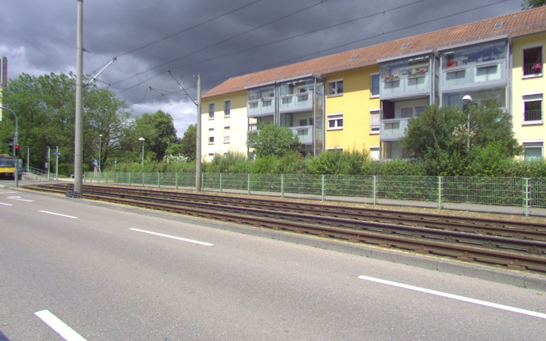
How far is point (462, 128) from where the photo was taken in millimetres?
13870

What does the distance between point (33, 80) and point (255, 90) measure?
1900 inches

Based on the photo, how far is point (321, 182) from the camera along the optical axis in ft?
60.0

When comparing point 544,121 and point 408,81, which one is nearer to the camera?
point 544,121

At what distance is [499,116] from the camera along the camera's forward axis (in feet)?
47.5

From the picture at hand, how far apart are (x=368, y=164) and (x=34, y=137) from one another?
201ft

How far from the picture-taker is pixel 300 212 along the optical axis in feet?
41.8

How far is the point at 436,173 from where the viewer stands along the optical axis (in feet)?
47.5

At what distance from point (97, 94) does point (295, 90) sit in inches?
1896

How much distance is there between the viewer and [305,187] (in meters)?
19.2

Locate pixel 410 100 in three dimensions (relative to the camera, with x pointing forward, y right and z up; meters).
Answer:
(24.12, 9.38, 4.63)

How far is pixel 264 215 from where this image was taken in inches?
469

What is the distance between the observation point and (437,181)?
47.8 feet

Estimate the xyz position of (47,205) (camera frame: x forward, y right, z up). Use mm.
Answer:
(14221, -8753, -1335)

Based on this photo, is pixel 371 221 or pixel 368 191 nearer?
pixel 371 221

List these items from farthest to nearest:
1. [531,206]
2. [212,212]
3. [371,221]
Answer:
[531,206], [212,212], [371,221]

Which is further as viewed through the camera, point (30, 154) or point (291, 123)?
point (30, 154)

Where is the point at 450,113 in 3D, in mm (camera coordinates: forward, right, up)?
(14502, 7306, 2270)

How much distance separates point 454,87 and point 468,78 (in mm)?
837

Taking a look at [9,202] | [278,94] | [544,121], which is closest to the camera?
[9,202]

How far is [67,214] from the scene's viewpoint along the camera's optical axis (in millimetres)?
11631

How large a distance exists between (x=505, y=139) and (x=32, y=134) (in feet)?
208

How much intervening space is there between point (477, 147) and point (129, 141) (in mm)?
69195
